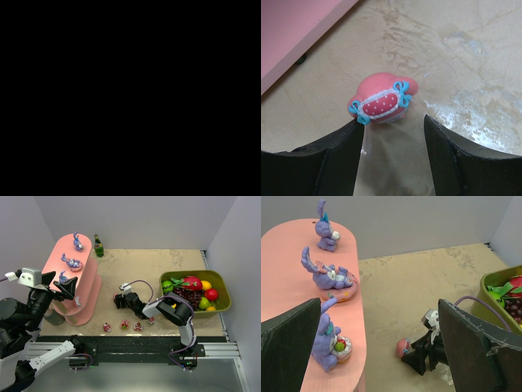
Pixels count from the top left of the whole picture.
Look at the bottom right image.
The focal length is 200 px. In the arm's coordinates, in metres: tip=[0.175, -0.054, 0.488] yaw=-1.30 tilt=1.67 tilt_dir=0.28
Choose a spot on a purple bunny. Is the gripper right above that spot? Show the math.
Purple bunny: at (326, 342)
Going straight down, the gripper lands at: (375, 372)
Error right in the image ≈ -0.050 m
Error up in the image ≈ 0.007 m
Image right, in the arm's axes = (cos(yaw), sin(yaw)) = (cos(-1.30), sin(-1.30)) = (0.267, -0.964)
Image up, in the arm's axes = (-sin(yaw), cos(yaw)) = (0.964, 0.267)
Move = error right × image right + error up × image up = -0.050 × (0.267, -0.964) + 0.007 × (0.964, 0.267) = (-0.007, 0.050) m
Target = tip + move = (0.175, -0.054) + (-0.007, 0.050) = (0.168, -0.004) m
Length of the move = √((-0.007)² + 0.050²) = 0.050 m
Lined up (within 0.02 m)? 0.050 ≥ 0.02, so no
